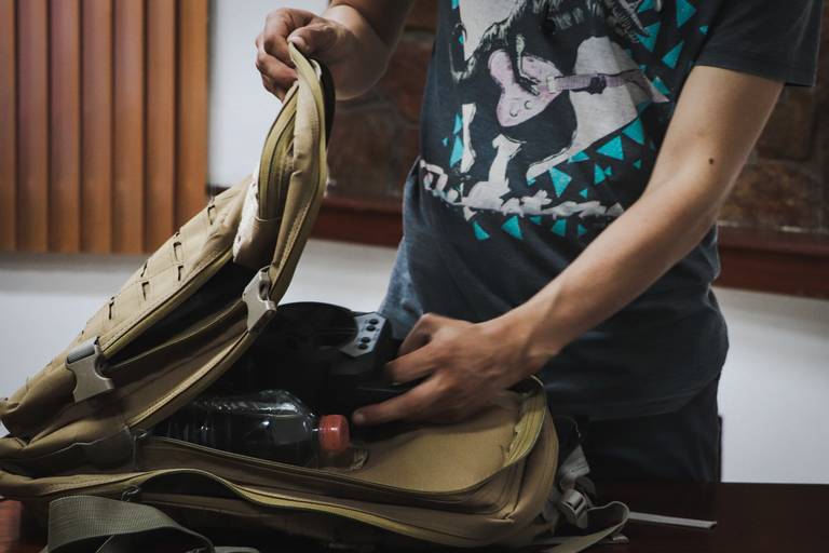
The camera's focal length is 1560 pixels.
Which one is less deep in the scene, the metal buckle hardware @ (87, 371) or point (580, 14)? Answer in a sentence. Depth-wise, of the metal buckle hardware @ (87, 371) and point (580, 14), the nearer is the metal buckle hardware @ (87, 371).
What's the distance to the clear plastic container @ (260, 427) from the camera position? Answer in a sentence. The clear plastic container @ (260, 427) has a depth from the camera of 158 cm.
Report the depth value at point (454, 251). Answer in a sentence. The photo places point (454, 251) at a depth of 193 cm.
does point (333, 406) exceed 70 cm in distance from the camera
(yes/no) Yes
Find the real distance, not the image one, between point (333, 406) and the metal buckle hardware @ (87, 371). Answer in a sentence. The actual distance between point (333, 406) and the metal buckle hardware @ (87, 371) is close to 25 cm.
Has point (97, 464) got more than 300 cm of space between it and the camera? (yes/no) No
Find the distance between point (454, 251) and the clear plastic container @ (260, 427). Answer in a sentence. The real-world distance between point (454, 251) and the clear plastic container @ (260, 427) is approximately 45 cm.
